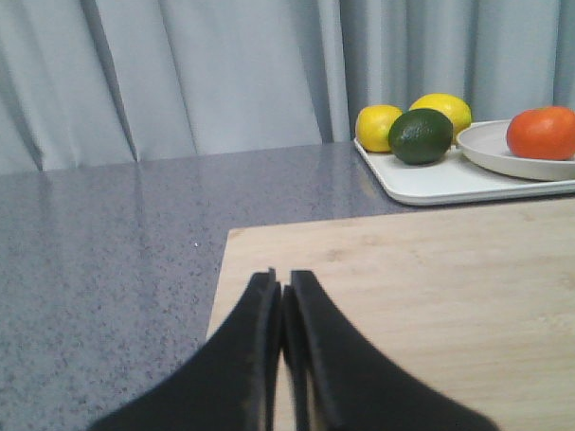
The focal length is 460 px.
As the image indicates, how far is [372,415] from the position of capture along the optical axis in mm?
62

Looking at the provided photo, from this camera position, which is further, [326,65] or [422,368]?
[326,65]

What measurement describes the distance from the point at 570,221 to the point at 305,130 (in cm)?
41.0

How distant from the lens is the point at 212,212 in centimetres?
47.9

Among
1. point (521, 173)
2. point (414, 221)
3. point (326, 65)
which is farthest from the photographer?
point (326, 65)

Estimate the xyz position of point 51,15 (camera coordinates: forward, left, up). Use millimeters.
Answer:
(599, 309, 262)

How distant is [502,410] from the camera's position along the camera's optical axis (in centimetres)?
19.9

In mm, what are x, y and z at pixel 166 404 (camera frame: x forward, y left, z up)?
(64, 16, -25)

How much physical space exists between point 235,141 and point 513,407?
56.0 cm

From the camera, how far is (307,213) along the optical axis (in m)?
0.453

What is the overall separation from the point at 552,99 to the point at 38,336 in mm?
744

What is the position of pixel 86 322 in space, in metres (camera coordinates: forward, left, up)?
(0.313, 0.133, -0.071)

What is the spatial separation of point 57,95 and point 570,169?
0.631 metres

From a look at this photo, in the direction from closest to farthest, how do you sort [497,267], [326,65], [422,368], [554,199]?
[422,368], [497,267], [554,199], [326,65]

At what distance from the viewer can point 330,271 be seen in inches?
12.36

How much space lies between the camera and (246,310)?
0.099 metres

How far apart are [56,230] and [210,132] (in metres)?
0.285

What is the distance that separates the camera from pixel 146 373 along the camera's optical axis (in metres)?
0.261

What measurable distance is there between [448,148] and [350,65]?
0.741 ft

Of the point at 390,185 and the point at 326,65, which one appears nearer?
the point at 390,185

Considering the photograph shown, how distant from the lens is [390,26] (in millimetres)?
671

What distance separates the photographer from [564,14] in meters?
0.666

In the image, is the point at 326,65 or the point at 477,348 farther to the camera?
the point at 326,65
